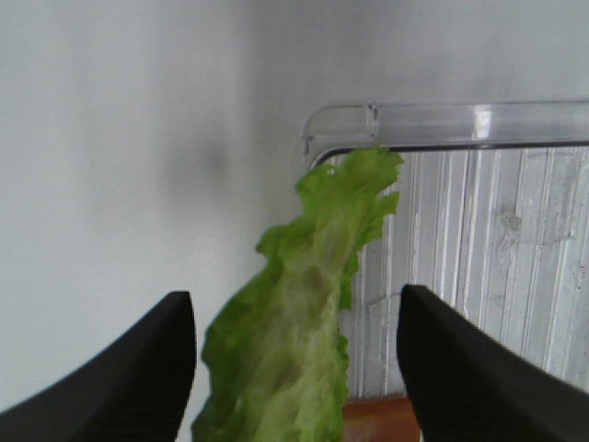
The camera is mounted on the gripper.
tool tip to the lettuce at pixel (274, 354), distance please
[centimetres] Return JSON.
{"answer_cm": 1.5}
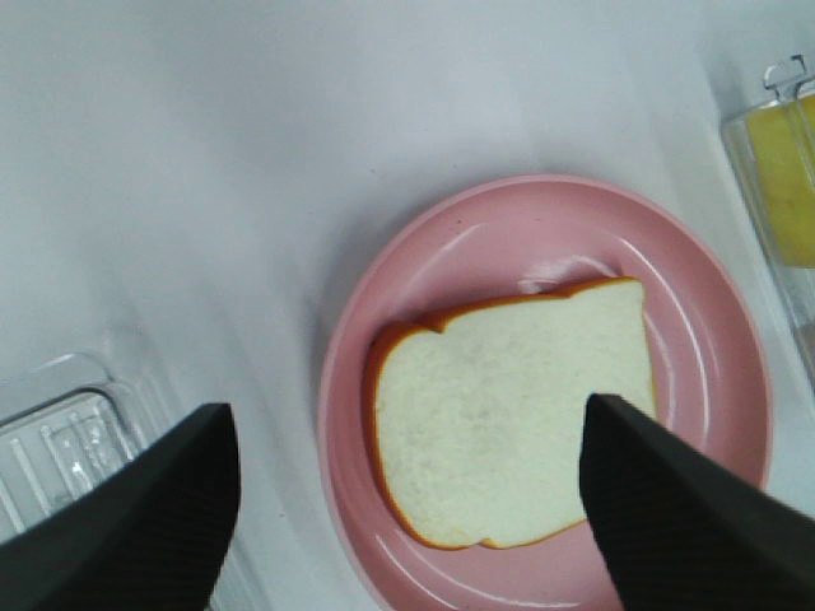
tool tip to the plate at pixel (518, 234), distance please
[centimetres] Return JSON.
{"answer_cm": 18.2}
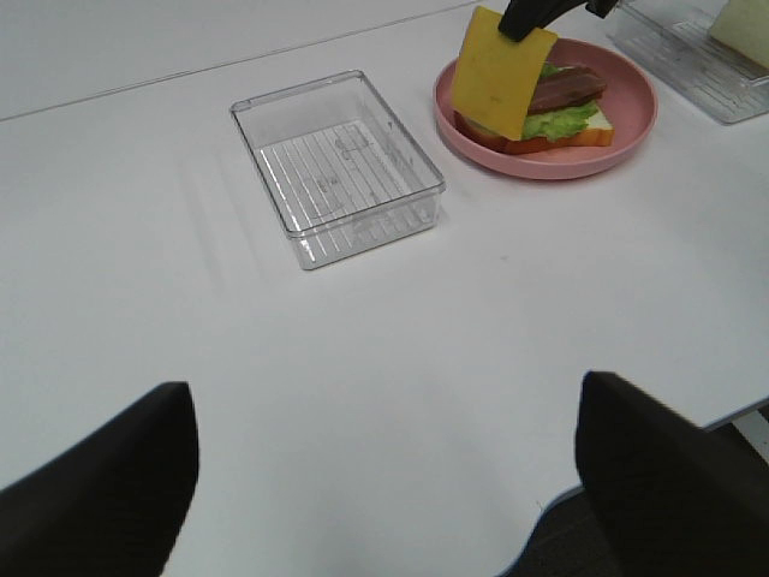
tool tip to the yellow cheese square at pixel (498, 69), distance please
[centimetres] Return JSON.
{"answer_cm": 42.8}
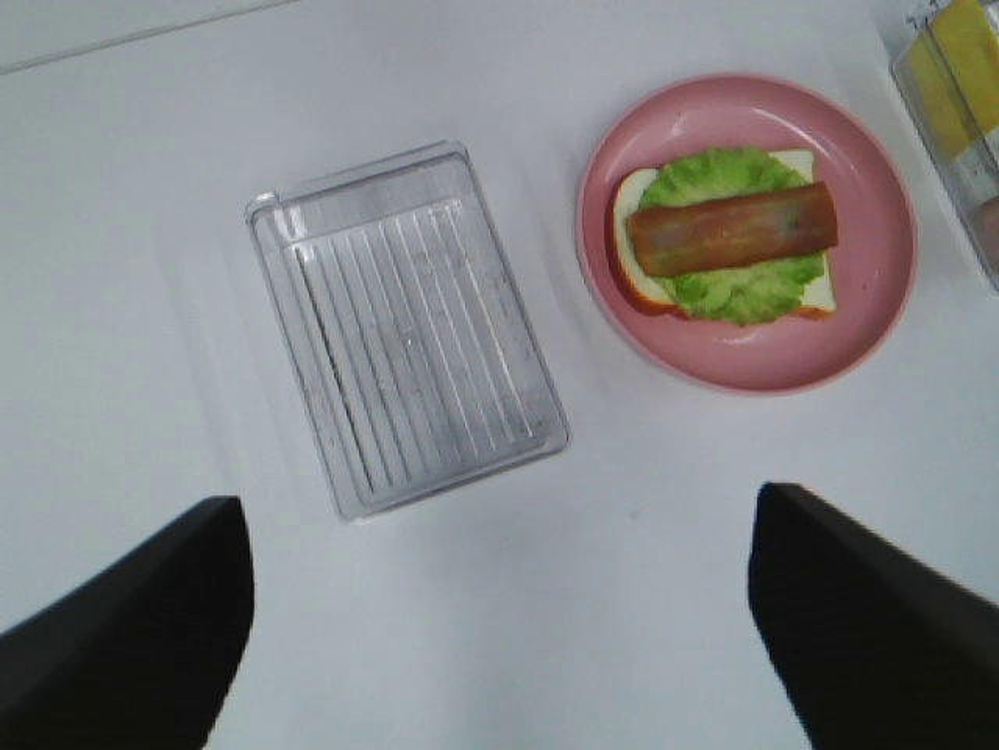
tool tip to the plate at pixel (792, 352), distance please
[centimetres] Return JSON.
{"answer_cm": 40.2}
